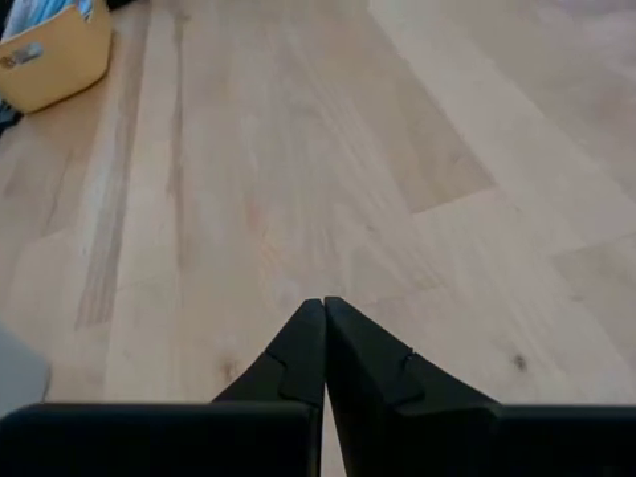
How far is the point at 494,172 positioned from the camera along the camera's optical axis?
0.766ft

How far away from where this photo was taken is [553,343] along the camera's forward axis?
0.176 m

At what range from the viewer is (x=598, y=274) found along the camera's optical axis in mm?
189

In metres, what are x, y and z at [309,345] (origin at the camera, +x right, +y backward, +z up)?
(-0.002, -0.076, -0.019)

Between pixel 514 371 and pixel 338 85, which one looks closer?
pixel 514 371

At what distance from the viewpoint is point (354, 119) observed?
28.7cm

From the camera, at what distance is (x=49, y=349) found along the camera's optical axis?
231 mm

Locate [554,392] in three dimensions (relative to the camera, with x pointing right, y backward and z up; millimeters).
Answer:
(87, -166, -57)

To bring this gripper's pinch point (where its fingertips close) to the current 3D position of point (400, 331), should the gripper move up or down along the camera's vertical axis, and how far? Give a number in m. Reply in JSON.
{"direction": "down", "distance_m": 0.022}

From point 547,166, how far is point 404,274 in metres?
0.094

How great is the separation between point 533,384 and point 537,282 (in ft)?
0.149

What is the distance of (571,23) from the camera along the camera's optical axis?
0.292 meters

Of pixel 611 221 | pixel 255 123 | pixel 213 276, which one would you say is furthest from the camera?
pixel 255 123

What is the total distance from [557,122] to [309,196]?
14.1 centimetres

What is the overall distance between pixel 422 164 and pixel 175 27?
353 mm

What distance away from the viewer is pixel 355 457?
0.076 metres

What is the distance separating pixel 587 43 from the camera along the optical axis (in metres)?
0.277

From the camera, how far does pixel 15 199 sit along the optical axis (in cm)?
33.2

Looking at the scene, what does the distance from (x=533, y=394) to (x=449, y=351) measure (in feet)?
0.107

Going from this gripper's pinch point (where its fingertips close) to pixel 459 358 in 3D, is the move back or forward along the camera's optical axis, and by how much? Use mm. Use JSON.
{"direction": "forward", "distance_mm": 71}

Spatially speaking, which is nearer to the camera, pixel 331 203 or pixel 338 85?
pixel 331 203

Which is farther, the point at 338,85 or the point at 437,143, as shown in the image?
the point at 338,85

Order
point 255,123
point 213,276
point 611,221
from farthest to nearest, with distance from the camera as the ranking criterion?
point 255,123 → point 213,276 → point 611,221

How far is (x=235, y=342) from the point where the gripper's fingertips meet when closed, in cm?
11.1

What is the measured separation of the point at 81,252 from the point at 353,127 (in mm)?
199

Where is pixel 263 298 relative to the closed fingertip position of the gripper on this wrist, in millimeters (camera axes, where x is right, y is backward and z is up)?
(-29, -110, -12)

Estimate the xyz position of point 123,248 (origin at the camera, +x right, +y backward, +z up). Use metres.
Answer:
(-0.126, -0.266, -0.006)
